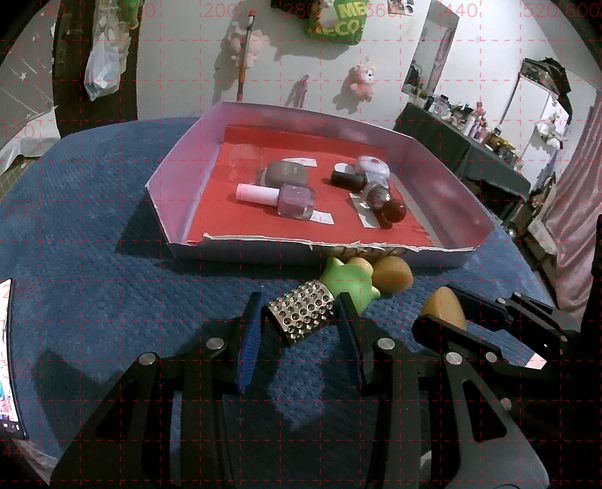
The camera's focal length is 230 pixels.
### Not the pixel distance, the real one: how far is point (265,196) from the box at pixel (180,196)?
roughly 0.080 meters

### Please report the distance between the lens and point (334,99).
roughly 1.302 meters

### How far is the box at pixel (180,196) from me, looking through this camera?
roughly 0.176 meters

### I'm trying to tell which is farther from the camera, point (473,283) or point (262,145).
point (262,145)

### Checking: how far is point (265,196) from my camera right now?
roughly 0.220 meters

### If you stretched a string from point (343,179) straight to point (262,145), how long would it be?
roughly 0.130 meters

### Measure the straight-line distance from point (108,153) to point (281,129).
roughly 0.280 meters

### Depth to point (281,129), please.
roughly 0.306 meters

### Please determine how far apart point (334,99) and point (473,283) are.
roughly 1.456 meters

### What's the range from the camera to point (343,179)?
roughly 0.281 meters

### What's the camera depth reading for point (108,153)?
roughly 0.256 meters

